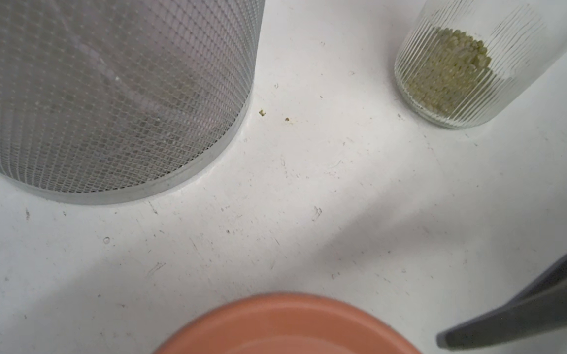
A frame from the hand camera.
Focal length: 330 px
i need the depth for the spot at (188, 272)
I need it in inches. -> About 6.7 inches.
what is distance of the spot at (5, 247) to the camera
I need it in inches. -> Roughly 6.3 inches from the viewpoint.
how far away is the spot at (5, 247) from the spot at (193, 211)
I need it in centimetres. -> roughly 10.1 centimetres
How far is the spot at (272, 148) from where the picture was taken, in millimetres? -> I'd estimate 212 millimetres.
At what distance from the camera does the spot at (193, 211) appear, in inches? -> Estimated at 7.3 inches.
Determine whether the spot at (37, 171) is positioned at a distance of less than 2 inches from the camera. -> no
